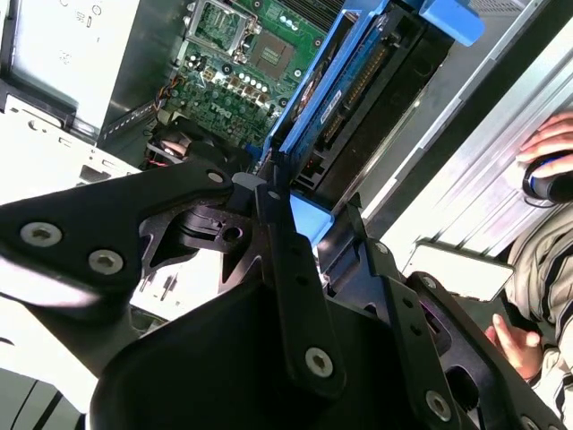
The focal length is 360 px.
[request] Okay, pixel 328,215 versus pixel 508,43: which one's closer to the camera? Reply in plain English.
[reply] Out of pixel 328,215 and pixel 508,43, closest to the camera is pixel 328,215.
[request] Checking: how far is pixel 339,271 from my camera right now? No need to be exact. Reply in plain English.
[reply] Pixel 339,271 has a depth from the camera of 13 cm.
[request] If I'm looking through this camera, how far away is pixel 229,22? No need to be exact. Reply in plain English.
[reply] Pixel 229,22 has a depth from the camera of 38 cm.
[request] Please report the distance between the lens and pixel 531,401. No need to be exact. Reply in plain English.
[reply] Looking through the camera, pixel 531,401 is about 9 cm away.
